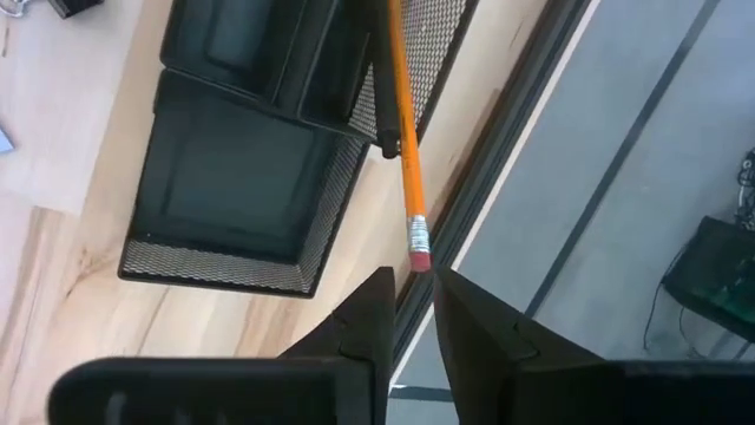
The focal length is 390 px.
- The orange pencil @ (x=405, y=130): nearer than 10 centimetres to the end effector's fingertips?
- Yes
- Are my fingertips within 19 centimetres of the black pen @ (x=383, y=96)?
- Yes
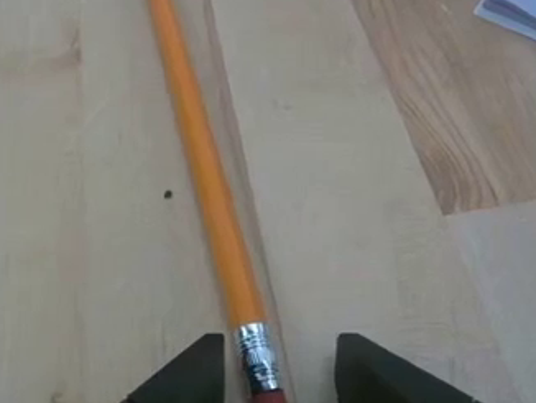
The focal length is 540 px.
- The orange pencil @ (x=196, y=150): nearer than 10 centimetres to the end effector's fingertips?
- Yes
